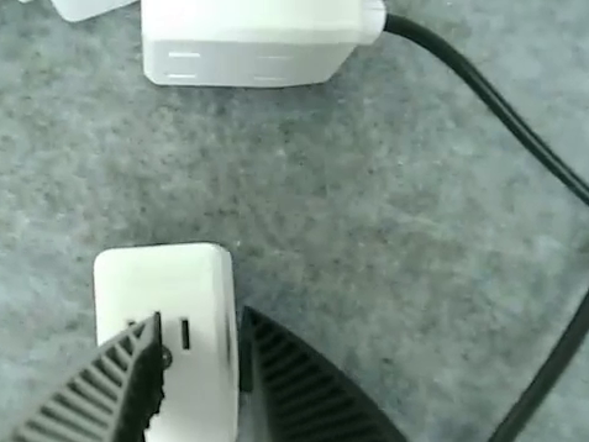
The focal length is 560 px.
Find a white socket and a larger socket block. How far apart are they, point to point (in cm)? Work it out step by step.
White socket: pixel (164, 289), depth: about 12.2 cm
Larger socket block: pixel (251, 17), depth: about 11.9 cm
Difference in the image plane: about 6.1 cm
Depth difference = 12.2 - 11.9 = 0.3 cm
Total distance = sqrt(difference in the image plane^2 + depth difference^2) = sqrt(6.1^2 + 0.3^2) = 6.1 cm
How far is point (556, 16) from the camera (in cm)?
15.5
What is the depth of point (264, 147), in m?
0.147
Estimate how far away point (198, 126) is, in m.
0.146
